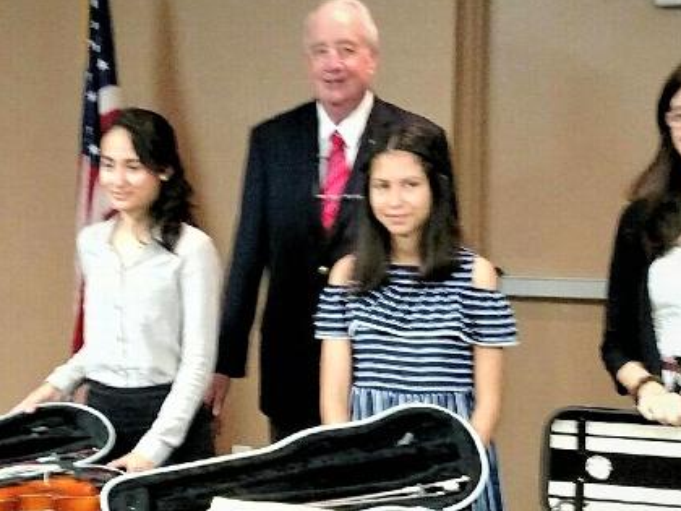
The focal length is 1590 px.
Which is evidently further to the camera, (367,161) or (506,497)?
(506,497)

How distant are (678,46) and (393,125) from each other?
1556mm

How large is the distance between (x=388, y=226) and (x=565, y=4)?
219 cm

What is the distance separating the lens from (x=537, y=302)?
4779mm

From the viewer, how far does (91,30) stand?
5010 millimetres

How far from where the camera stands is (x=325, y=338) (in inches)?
110

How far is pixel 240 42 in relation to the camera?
199 inches

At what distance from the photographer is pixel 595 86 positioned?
4.71 m

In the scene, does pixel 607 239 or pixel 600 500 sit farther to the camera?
pixel 607 239

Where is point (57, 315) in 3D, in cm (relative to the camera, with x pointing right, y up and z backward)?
(-96, -20, -536)

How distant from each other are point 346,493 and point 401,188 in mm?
519

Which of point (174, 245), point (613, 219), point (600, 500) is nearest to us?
point (600, 500)

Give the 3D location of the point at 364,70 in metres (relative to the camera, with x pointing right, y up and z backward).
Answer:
(0.05, 0.39, -3.40)

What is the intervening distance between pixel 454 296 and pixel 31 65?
2.96m

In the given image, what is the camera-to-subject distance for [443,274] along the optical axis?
2.73 m

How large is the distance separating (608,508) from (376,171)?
695mm

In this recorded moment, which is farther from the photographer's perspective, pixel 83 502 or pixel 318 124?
pixel 318 124

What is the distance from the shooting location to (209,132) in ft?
16.8

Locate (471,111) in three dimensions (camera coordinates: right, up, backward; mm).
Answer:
(391, 433, -4834)

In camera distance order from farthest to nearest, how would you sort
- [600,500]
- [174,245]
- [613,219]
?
1. [613,219]
2. [174,245]
3. [600,500]

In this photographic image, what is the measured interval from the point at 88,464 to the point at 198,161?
2.44m

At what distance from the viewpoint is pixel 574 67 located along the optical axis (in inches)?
187

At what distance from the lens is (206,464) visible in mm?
2540
